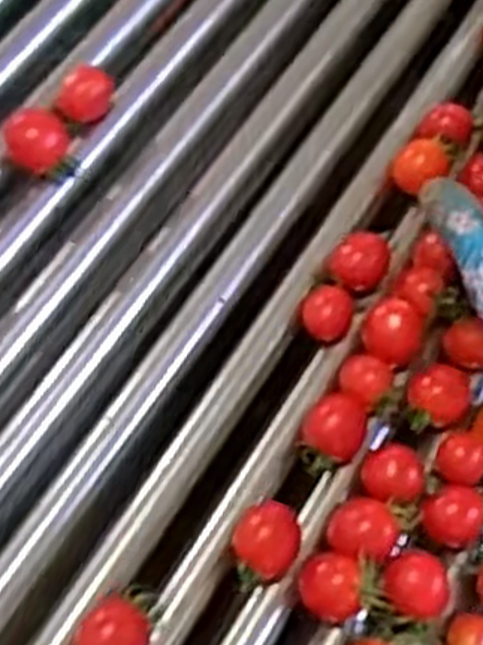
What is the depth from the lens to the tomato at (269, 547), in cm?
45.0
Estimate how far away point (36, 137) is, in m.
0.501
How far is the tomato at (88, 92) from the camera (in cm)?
53.1
